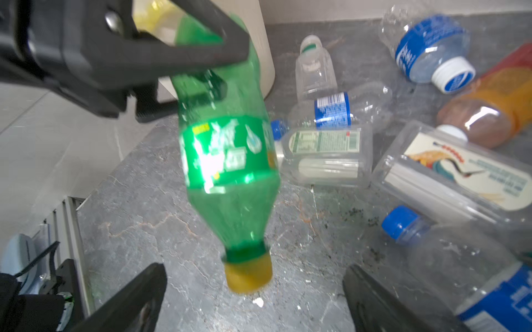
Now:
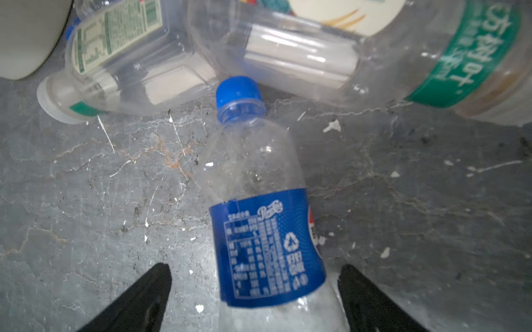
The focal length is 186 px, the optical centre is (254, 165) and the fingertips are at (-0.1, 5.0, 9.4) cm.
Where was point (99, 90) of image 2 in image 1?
[295, 163]
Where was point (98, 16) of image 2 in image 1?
[314, 131]
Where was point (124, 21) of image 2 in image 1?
[333, 140]
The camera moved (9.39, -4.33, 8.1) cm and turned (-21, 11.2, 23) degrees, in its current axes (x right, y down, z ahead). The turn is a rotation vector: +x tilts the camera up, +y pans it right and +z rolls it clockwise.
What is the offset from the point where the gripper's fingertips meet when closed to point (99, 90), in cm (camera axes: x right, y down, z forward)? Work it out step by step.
Match in image 1: (295, 163)
Lens distortion: small
Without the rotation = (295, 163) rotated by (21, -11.2, -23) degrees = (242, 84)
Shift in x = 242 - 99 = 143 px
Pixels from centre = 242 - 254 = -12 px
Depth = (focal length × move right - pixels from centre × move ahead) / shift = (186 × 9.39 - (-12) × 8.1) / 143 = (1746.54 - (-97.2)) / 143 = 1843.74 / 143 = 12.9 cm
Right of the camera ≈ -10.7 cm
Down from the camera ≈ -4.9 cm
From the fingertips = (right, down, depth) - fingertips = (-10.7, -4.9, 12.9) - (-0.1, 5.0, 9.4) = (-10.6, -9.9, 3.5) cm
Is that point where the fingertips would close? no
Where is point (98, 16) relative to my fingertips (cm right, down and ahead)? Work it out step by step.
Match in image 1: (314, 131)
Lens distortion: small
Without the rotation = (314, 131) rotated by (21, -11.2, -23) degrees = (248, 39)
Shift in x = 248 - 98 = 150 px
Pixels from centre = 248 - 254 = -6 px
Depth = (focal length × move right - pixels from centre × move ahead) / shift = (186 × 9.39 - (-6) × 8.1) / 150 = (1746.54 - (-48.6)) / 150 = 1795.14 / 150 = 12.0 cm
Right of the camera ≈ -10.1 cm
Down from the camera ≈ -9.1 cm
From the fingertips = (right, down, depth) - fingertips = (-10.1, -9.1, 12.0) - (-0.1, 5.0, 9.4) = (-10.0, -14.1, 2.6) cm
Is that point where the fingertips would close? no
